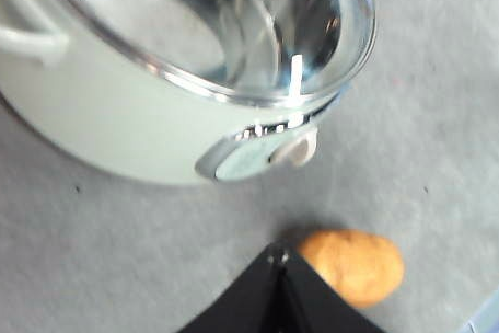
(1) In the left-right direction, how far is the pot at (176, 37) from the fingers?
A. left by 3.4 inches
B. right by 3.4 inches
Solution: A.
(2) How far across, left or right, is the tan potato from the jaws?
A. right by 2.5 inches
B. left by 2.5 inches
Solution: A.
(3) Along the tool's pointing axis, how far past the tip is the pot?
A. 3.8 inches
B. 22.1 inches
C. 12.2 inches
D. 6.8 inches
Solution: C.
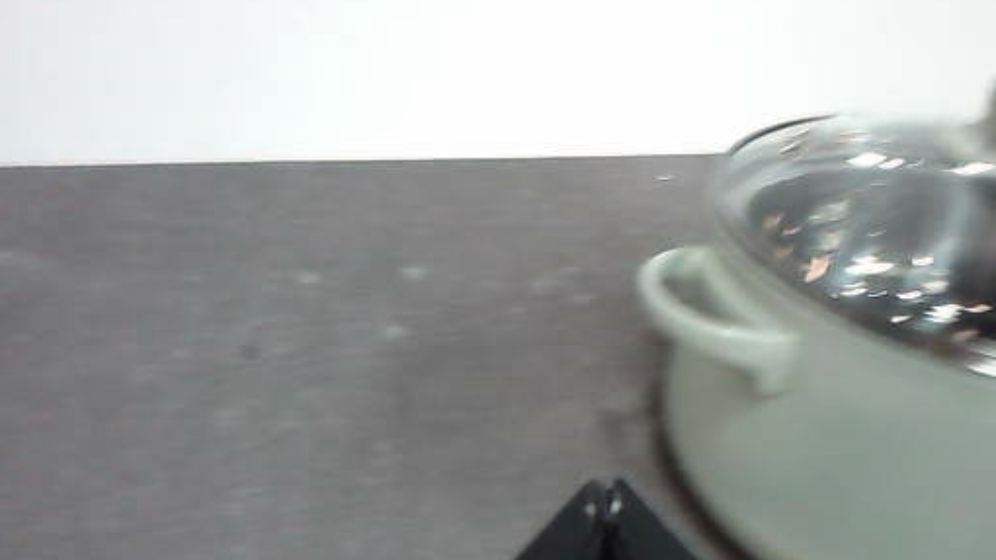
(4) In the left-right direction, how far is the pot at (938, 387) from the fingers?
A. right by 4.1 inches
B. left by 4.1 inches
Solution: A.
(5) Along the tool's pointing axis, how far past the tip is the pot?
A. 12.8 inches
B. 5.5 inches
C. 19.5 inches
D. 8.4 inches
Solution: B.
